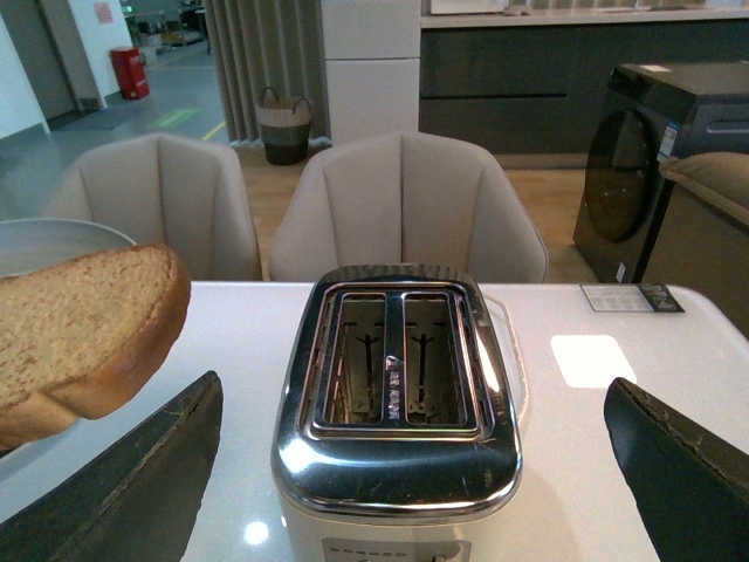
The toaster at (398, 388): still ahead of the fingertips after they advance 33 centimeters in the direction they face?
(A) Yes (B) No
(B)

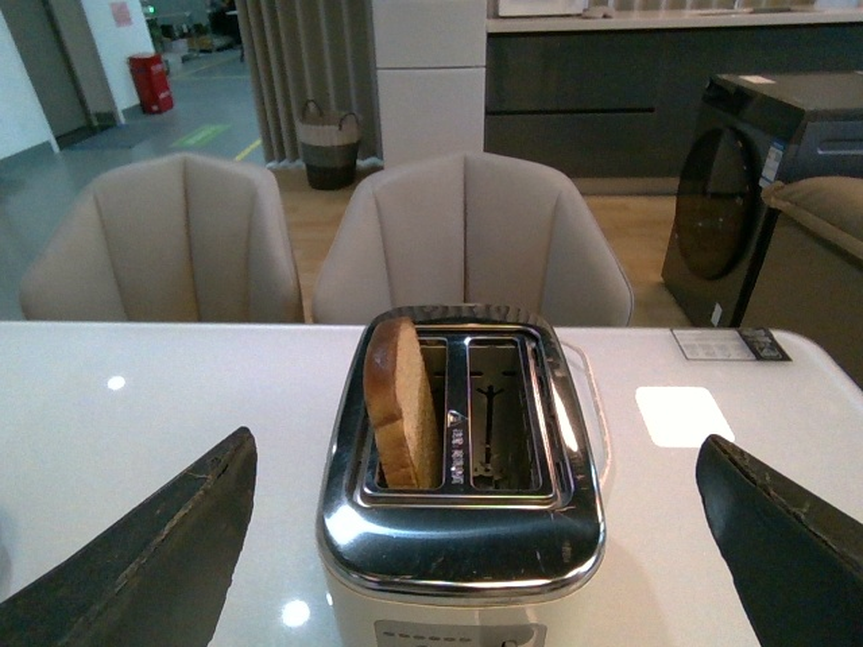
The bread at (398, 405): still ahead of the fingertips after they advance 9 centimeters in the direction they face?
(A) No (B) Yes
(B)

